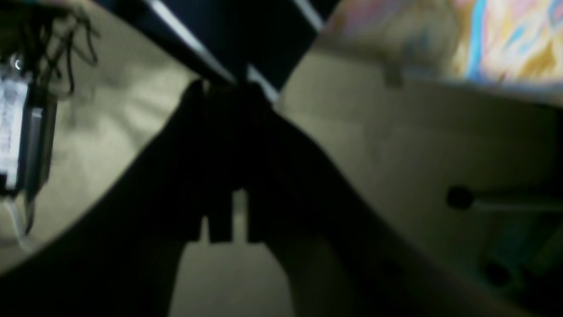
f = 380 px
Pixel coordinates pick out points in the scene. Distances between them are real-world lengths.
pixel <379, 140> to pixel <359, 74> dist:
20.8 centimeters.
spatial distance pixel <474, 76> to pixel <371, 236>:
13.2 centimeters.
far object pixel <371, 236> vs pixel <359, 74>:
Pixel <359, 74>.
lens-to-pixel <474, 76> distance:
17.1 centimeters.
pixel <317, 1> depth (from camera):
11.2 centimeters.
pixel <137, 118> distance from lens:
82.1 centimeters.
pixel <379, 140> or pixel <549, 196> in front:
Pixel <379, 140>.
